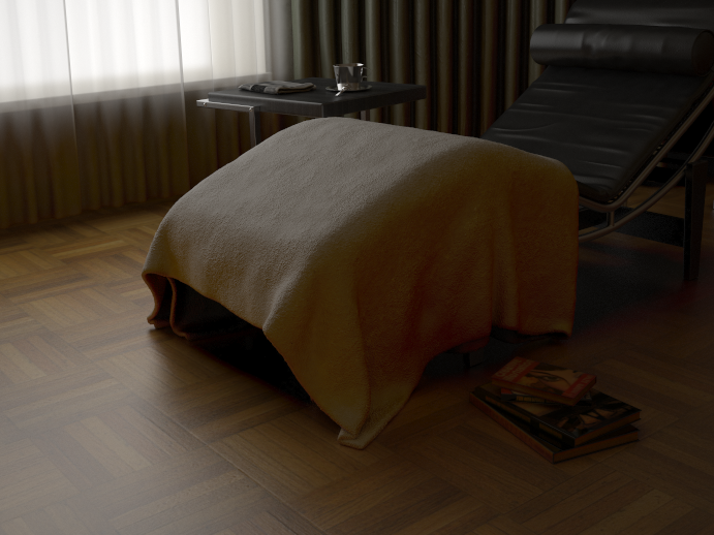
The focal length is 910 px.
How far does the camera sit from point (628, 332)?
2313mm

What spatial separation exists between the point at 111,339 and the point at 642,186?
2.37m

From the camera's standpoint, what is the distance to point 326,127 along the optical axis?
228 cm

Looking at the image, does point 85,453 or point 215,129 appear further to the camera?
point 215,129

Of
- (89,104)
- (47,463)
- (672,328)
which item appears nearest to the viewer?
(47,463)

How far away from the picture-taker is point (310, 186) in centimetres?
200

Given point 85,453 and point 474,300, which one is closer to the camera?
point 85,453

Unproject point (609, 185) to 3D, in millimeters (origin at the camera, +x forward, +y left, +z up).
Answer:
(2417, -656, 216)

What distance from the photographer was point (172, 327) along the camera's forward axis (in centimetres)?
231

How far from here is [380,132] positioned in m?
2.16

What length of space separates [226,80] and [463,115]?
0.99 metres

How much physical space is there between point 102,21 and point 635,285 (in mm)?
2049

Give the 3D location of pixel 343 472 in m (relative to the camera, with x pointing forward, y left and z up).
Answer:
(1.69, 0.03, -0.37)

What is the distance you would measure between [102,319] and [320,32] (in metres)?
1.79

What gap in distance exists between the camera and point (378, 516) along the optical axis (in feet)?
5.12

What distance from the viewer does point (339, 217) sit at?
1848 millimetres

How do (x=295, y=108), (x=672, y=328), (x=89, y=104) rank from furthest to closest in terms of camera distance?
(x=89, y=104), (x=295, y=108), (x=672, y=328)

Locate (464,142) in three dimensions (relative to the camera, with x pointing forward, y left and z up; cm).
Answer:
(202, -24, 28)

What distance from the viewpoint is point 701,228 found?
104 inches

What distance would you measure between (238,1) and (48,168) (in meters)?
1.04

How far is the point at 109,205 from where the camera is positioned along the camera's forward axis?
11.4ft

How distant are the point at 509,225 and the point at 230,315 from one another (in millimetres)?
752
